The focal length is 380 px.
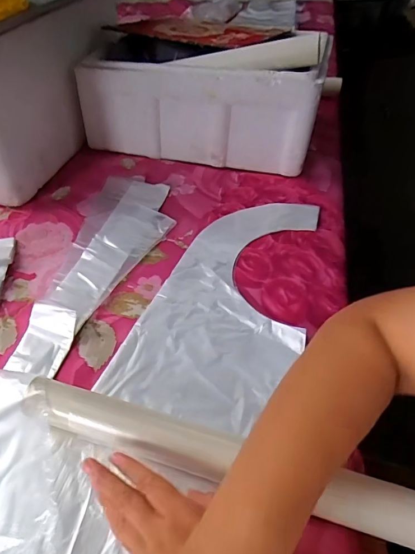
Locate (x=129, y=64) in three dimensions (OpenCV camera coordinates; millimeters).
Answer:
(-121, -324, 577)

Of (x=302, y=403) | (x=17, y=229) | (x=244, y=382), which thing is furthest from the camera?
(x=17, y=229)

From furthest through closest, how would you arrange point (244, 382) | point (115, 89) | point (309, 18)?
1. point (309, 18)
2. point (115, 89)
3. point (244, 382)

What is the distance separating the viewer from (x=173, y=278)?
0.493m

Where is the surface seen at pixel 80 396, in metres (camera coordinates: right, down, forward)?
(-0.120, 0.112, 0.345)

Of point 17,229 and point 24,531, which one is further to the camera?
point 17,229

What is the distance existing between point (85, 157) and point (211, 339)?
43.6 cm

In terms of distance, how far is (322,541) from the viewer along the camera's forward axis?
31.6cm

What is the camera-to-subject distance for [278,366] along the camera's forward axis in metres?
0.414

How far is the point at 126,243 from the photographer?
1.724ft

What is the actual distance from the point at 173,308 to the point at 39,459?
0.214 metres

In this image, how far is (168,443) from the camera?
1.064 ft

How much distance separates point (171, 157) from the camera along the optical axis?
0.679 metres

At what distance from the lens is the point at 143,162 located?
2.214ft

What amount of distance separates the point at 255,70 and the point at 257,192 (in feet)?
0.567

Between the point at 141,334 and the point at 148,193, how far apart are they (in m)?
0.267

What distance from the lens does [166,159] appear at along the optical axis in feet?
2.239

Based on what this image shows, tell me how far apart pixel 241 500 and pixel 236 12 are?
5.189 ft

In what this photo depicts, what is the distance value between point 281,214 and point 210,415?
0.336 meters

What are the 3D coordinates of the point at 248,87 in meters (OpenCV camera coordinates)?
(0.055, -0.276, 0.577)

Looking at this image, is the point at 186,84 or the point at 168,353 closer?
the point at 168,353

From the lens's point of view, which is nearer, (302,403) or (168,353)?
(302,403)

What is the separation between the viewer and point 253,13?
1.403m
